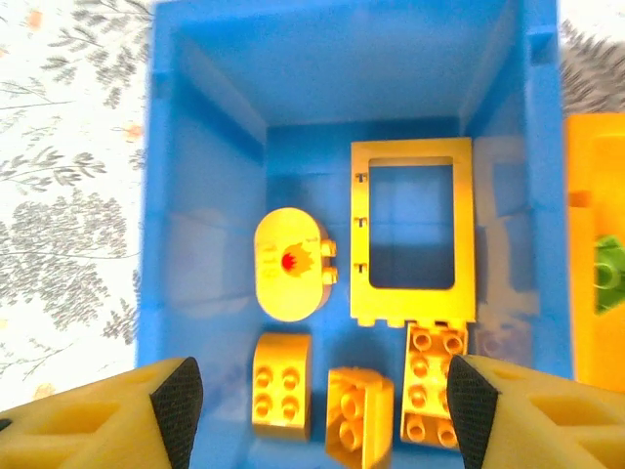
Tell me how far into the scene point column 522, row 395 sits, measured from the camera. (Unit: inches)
Approximately 2.7 inches.

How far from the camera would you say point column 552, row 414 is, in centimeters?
Approximately 7.0 centimeters.

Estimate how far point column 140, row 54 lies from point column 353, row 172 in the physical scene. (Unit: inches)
Approximately 7.9 inches.

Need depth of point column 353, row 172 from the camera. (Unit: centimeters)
Approximately 21.0 centimeters.

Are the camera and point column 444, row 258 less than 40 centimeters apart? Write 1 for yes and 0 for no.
1

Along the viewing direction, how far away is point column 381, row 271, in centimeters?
Approximately 23.2 centimeters.

